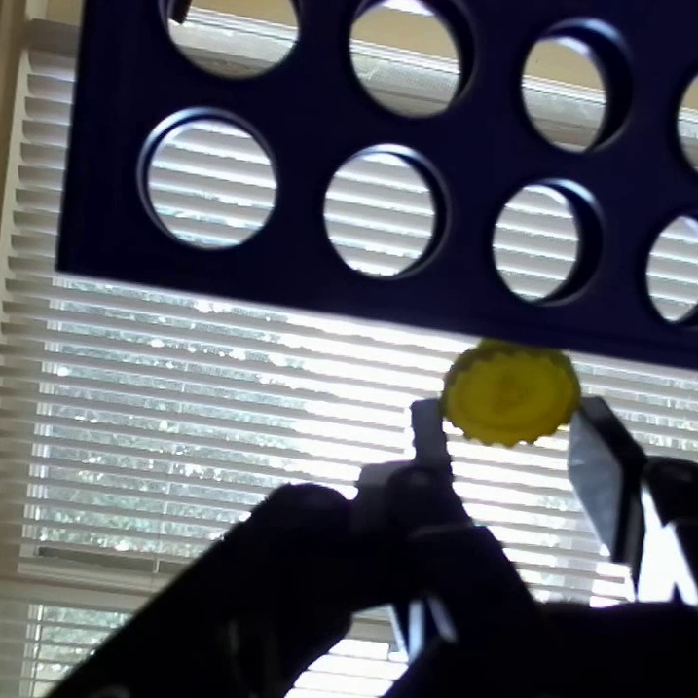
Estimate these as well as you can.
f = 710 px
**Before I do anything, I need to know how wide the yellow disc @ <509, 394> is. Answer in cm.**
To grasp the yellow disc @ <509, 394>, the gripper must open about 3.1 cm.

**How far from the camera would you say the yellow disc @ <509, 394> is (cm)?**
The range from the camera to the yellow disc @ <509, 394> is 16.2 cm.

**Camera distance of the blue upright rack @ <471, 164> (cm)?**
The camera is separated from the blue upright rack @ <471, 164> by 14.7 cm.

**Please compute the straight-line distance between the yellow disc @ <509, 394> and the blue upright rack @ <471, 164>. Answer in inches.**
Straight-line distance, the yellow disc @ <509, 394> to the blue upright rack @ <471, 164>: 2.0 in.

